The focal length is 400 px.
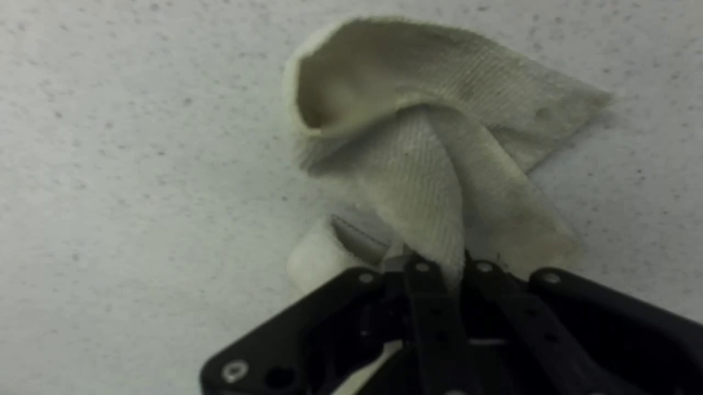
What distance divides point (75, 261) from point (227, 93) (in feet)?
0.410

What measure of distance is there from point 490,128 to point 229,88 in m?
0.101

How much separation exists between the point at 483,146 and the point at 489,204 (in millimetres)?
26

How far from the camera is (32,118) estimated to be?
164 mm

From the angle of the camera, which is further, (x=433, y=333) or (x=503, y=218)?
(x=503, y=218)

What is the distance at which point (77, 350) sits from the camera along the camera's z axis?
0.236 meters

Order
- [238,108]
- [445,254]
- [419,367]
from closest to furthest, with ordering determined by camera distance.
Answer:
[419,367]
[445,254]
[238,108]

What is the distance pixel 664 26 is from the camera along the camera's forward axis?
0.135m

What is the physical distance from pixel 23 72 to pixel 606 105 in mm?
221

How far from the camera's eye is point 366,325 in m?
0.120

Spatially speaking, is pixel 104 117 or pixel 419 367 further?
pixel 104 117

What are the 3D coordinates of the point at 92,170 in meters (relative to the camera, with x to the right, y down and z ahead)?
(-0.113, -0.013, 0.175)

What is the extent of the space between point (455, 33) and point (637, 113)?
77 millimetres

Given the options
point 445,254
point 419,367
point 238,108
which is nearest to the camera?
point 419,367

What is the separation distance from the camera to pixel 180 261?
199 mm

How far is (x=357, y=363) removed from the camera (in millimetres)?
117

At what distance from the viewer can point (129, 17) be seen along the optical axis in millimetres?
143

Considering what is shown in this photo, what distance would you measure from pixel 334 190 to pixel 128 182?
0.301ft

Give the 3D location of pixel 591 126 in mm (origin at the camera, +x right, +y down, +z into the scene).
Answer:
(91, -28, 154)

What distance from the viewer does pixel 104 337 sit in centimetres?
23.0

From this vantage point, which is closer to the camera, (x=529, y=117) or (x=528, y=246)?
(x=529, y=117)

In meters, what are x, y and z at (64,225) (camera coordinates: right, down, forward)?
(-0.136, 0.013, 0.191)

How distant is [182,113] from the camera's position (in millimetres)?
160
